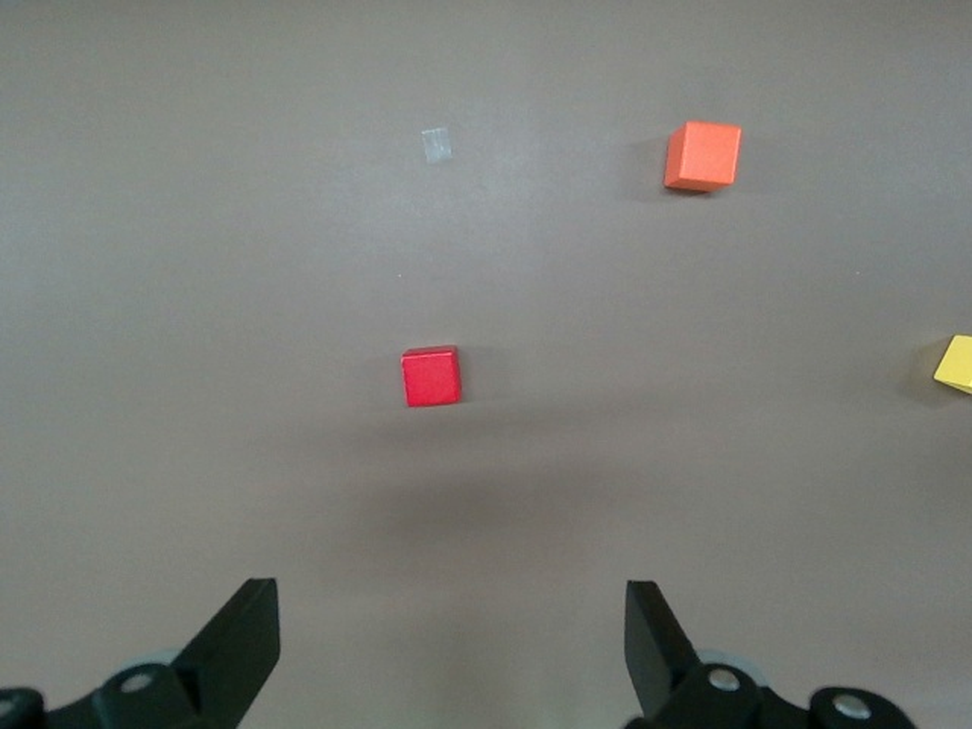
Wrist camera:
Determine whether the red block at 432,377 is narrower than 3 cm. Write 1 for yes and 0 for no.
0
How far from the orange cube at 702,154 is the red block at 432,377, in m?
0.312 m
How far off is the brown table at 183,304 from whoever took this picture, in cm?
57.5 cm
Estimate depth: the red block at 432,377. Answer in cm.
54.3 cm
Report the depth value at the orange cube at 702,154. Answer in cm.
51.7 cm
